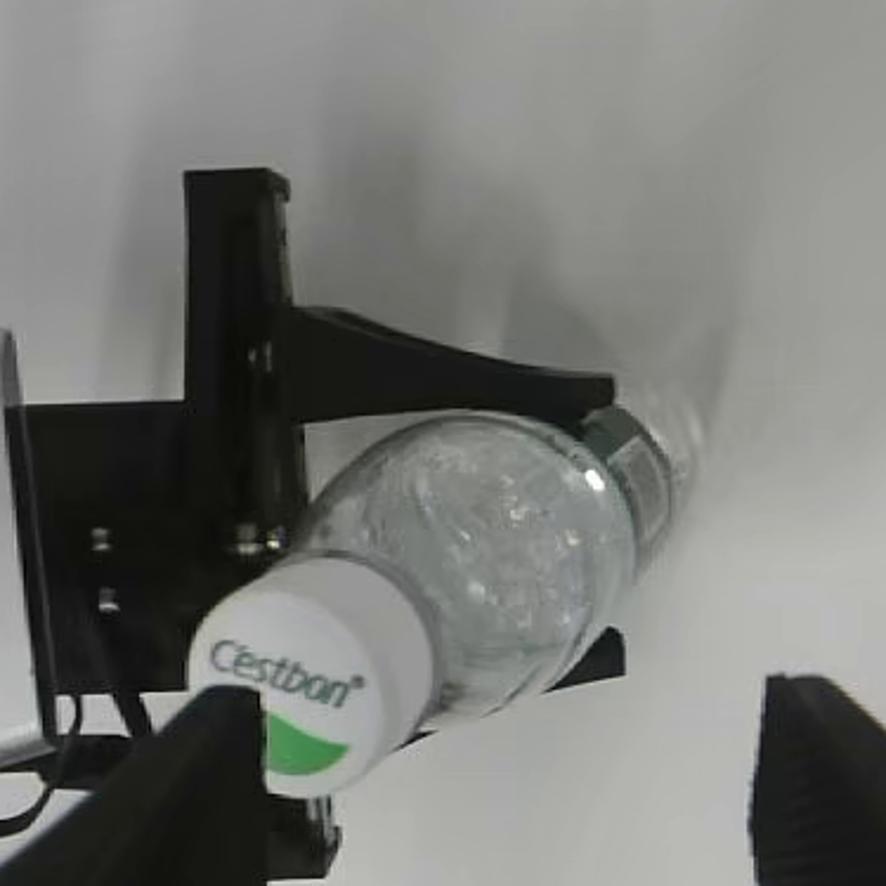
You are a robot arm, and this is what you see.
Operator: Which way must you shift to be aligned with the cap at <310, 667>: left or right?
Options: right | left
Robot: left
